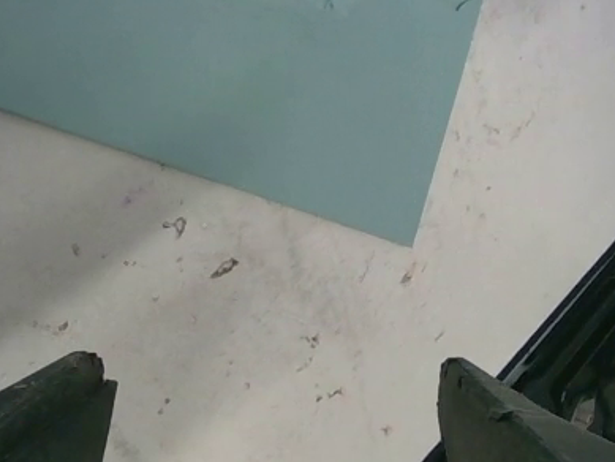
I need to know which is nearer the camera, the point at <378, 184> or the point at <505, 312>. Format: JSON -> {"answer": "point at <378, 184>"}
the depth at the point at <554, 404> in inches? Format: JSON -> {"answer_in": 15.8}
In terms of depth, which comes first from the camera: the point at <565, 138> or the point at <76, 18>? Format: JSON -> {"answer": "point at <76, 18>"}
